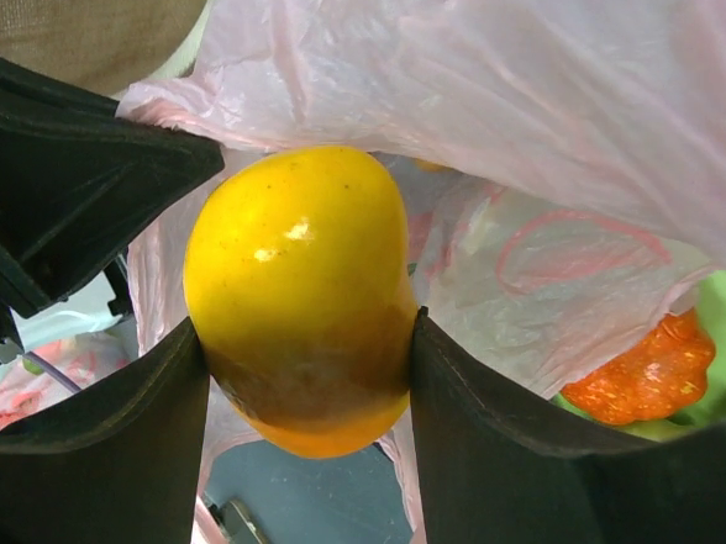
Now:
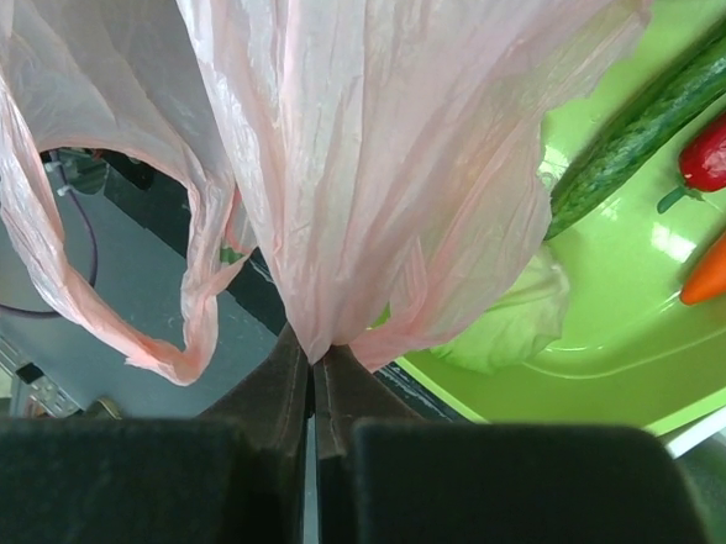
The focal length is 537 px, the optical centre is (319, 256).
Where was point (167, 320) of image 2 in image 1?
hidden
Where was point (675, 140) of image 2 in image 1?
out of view
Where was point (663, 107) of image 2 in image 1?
out of view
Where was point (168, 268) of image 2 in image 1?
hidden
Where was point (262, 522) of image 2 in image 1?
on the gripper
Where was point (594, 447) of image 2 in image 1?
on the gripper
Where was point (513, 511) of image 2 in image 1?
on the gripper
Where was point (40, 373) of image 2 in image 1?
hidden
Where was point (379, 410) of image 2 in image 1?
on the gripper
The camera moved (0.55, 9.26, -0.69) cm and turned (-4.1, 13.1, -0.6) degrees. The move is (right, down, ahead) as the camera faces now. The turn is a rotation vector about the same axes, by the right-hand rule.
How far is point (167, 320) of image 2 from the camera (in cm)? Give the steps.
Same point in image 1: hidden, so can't triangulate
Depth by eye ≈ 59.8 cm
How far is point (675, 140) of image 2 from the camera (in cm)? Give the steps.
Same point in image 1: out of view, so can't triangulate
Depth by eye ≈ 29.7 cm
